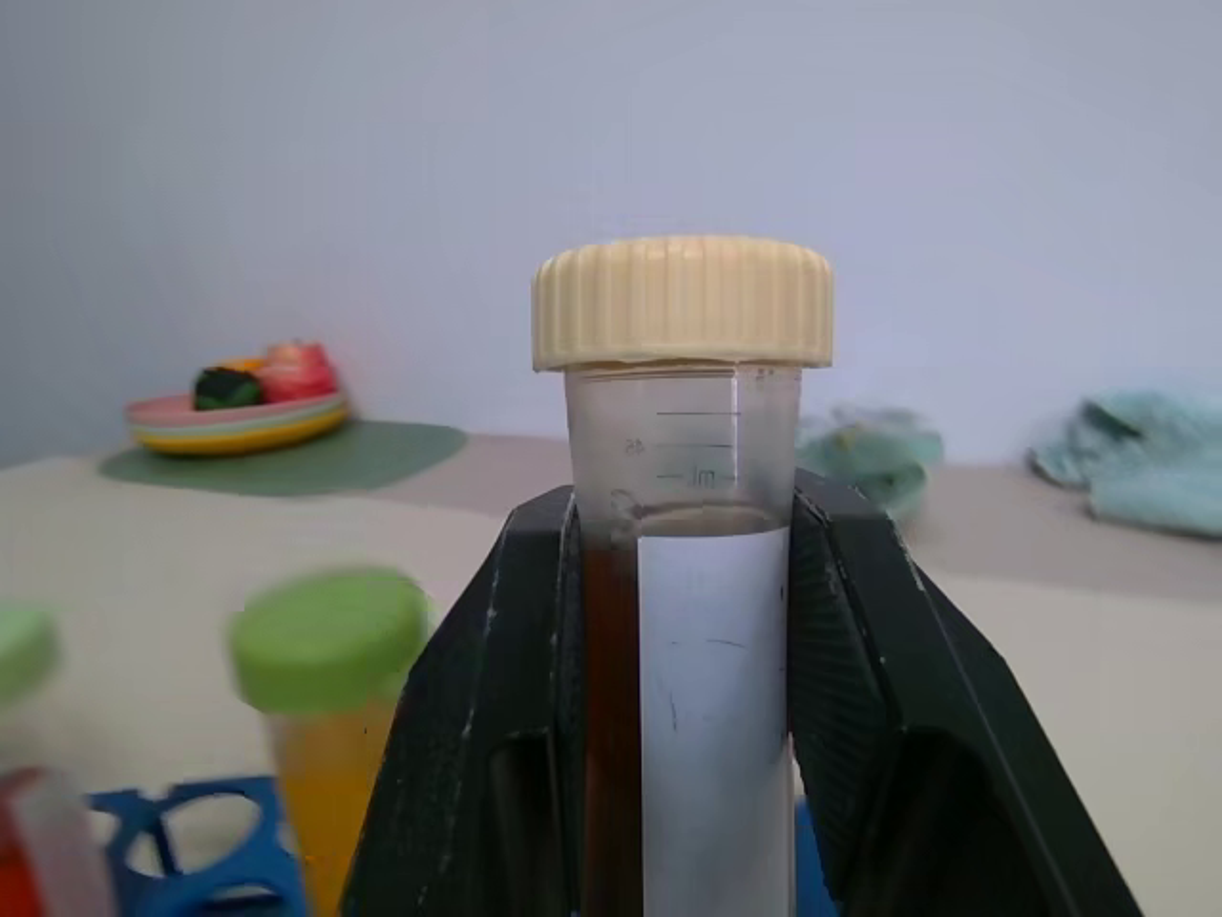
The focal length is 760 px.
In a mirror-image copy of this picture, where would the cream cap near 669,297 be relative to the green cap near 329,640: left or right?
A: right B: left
B
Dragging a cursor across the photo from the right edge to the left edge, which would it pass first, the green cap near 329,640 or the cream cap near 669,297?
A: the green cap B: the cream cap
B
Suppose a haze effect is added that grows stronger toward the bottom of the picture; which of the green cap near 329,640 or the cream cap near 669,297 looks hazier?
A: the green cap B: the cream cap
A
